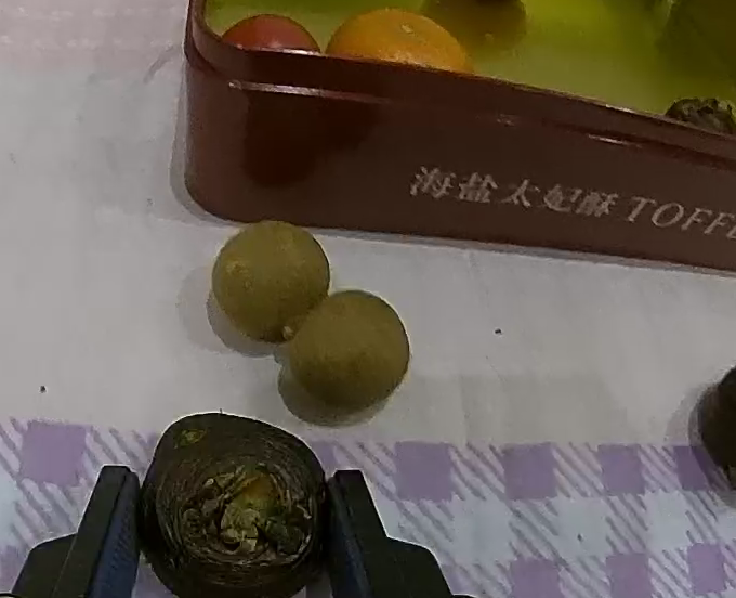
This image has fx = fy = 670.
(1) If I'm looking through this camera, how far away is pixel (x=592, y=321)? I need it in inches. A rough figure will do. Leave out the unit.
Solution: 7
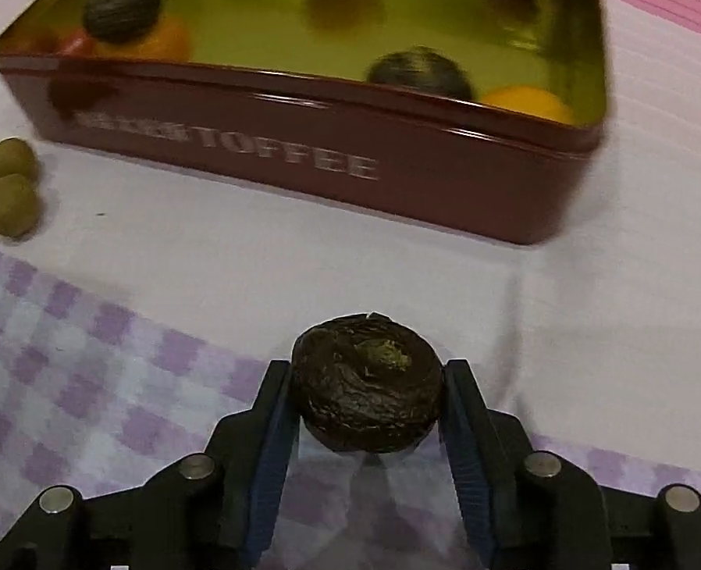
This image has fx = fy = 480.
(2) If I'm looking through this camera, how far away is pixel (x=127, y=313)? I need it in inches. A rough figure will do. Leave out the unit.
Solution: 6
